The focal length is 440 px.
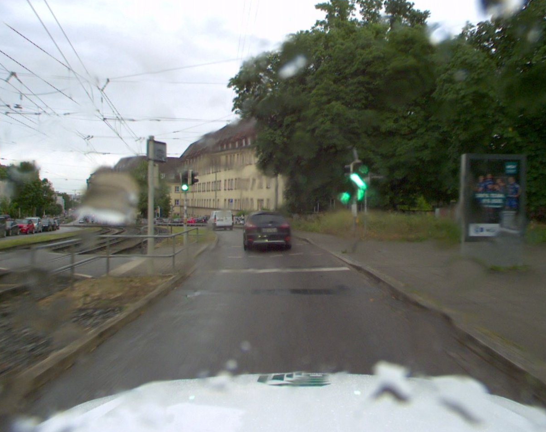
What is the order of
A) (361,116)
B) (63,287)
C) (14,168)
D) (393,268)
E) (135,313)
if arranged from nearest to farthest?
1. (135,313)
2. (63,287)
3. (393,268)
4. (361,116)
5. (14,168)

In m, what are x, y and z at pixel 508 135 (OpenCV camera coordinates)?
(11.26, -3.79, 20.45)

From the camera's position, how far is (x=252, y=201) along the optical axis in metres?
74.2

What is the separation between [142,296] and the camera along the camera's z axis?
740cm

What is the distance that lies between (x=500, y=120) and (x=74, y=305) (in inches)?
813

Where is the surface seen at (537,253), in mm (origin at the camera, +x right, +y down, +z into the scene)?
(8052, 1140, 13042)

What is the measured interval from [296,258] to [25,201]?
5215 cm

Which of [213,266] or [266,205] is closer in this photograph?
[213,266]

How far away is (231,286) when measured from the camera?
9010 mm

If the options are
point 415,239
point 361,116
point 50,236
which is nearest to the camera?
point 415,239

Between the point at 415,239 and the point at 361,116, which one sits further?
the point at 361,116

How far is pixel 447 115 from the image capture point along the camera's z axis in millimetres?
21661

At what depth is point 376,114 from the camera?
100ft

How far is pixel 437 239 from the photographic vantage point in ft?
59.5

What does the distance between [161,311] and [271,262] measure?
21.1 feet

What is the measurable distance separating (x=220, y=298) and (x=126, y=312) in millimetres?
1862

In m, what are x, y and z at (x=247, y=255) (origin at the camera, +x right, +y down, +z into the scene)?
(-0.86, 1.30, 14.97)

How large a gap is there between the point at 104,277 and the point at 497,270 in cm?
849

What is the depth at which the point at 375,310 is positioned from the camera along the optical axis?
21.2 feet

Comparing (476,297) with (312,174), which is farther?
(312,174)

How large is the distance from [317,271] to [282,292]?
2.93 meters

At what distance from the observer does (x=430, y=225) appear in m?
19.2

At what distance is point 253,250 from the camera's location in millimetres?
15819
